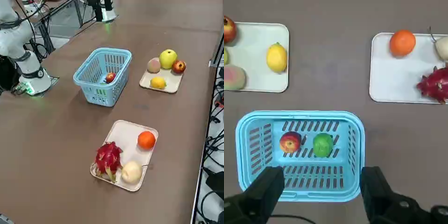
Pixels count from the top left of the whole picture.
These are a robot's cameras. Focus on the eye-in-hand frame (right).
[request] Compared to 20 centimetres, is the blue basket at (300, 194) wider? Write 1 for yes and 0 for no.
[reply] 1
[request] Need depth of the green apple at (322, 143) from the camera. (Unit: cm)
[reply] 55.5 centimetres
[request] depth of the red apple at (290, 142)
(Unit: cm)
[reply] 56.6 centimetres
